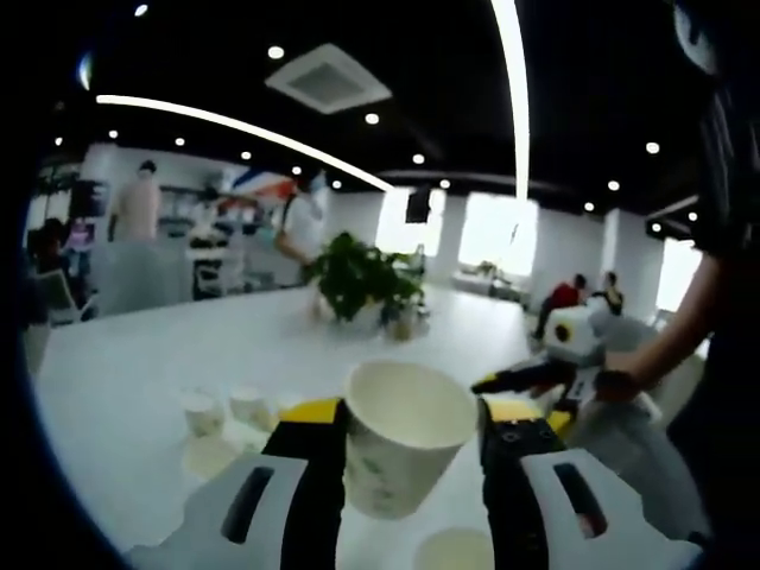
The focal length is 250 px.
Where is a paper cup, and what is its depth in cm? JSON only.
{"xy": [394, 394], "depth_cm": 11.9}
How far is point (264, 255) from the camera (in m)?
2.296
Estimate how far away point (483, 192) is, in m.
4.992
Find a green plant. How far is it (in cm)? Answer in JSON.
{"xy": [354, 276], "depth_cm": 71.2}
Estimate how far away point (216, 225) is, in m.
3.711
